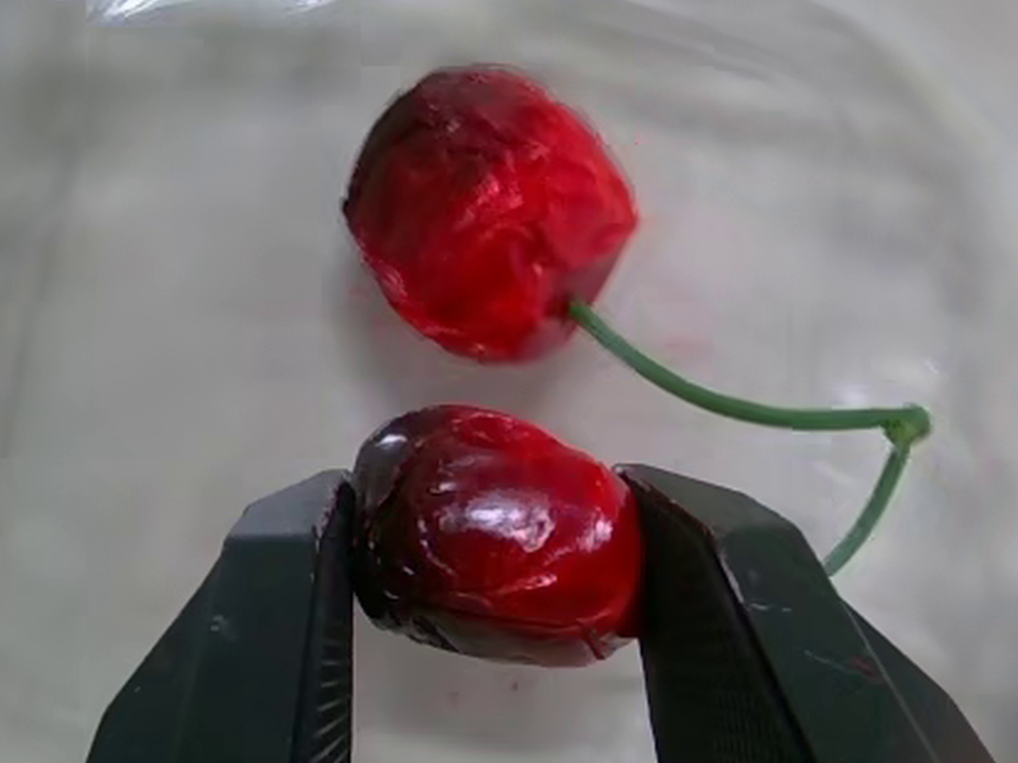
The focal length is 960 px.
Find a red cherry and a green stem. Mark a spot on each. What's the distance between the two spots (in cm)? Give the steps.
Red cherry: pixel (489, 204), depth ≈ 10.3 cm
Green stem: pixel (903, 425), depth ≈ 13.0 cm
Gap across the image ≈ 6.4 cm
Depth gap = 13.0 − 10.3 = 2.7 cm
Distance = √(gap across the image² + depth gap²) = √(6.4² + 2.7²) = 6.9 cm
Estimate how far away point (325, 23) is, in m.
0.122
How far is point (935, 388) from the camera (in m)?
0.129
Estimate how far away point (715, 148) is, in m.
0.126
